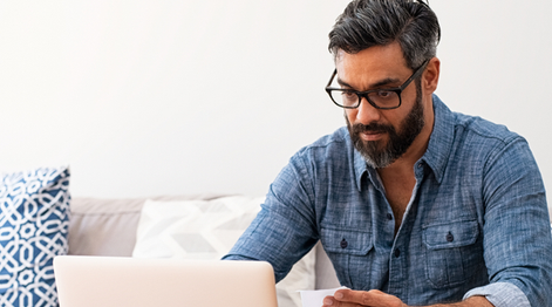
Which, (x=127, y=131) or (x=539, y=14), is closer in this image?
(x=539, y=14)

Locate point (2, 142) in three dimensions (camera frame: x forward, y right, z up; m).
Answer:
(3.34, -1.00, 0.04)

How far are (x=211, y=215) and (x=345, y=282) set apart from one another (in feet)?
2.35

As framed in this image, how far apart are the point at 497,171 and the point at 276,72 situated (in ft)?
4.23

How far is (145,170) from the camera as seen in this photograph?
3.03m

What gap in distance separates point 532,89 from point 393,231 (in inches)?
35.8

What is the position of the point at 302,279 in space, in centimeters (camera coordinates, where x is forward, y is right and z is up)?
(226, 7, -31)

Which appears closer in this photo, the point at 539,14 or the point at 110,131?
the point at 539,14

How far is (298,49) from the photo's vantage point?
2756mm

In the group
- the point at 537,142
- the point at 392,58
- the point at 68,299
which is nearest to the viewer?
the point at 68,299

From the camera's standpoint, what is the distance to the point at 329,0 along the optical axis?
270 centimetres

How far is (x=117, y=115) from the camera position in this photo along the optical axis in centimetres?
309

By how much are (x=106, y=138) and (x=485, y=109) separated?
130 centimetres

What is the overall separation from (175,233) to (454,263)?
95 cm

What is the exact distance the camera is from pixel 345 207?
1733 mm

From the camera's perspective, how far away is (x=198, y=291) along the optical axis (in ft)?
3.70

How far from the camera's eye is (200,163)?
9.60ft

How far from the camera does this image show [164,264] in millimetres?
1152

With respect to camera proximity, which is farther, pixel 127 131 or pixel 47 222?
pixel 127 131

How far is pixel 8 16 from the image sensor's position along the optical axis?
3.34 meters

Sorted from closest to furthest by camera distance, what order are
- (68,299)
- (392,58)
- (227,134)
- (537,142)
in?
(68,299) < (392,58) < (537,142) < (227,134)

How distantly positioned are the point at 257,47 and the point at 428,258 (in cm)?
133

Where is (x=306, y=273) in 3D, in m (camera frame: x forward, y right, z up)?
(2.28, 0.07, -0.30)
